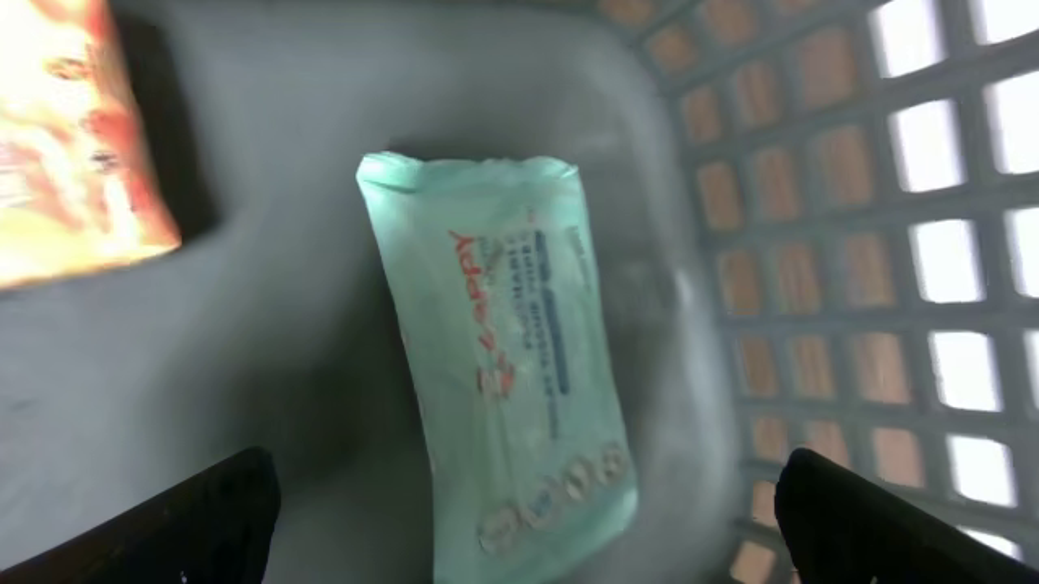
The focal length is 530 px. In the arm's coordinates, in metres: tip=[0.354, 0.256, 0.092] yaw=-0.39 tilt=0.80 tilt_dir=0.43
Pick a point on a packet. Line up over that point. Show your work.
Packet: at (478, 221)
Spot straight below the gripper: (381, 426)
Offset right in the image: about 0.016 m
Offset up in the image: about 0.058 m
Image right, in the arm's axes = (cos(yaw), sin(yaw)) = (cos(-0.39), sin(-0.39)) = (0.925, -0.380)
Image up, in the arm's axes = (-sin(yaw), cos(yaw)) = (0.380, 0.925)
Move = offset right * image right + offset up * image up = 0.016 * (0.925, -0.380) + 0.058 * (0.380, 0.925) = (0.037, 0.048) m
New position = tip + move = (0.354, 0.256) + (0.037, 0.048) = (0.391, 0.304) m
Distance to move = sqrt(0.037^2 + 0.048^2) = 0.061 m
Lined up before moving (within 0.02 m)? 0.061 >= 0.02, so no
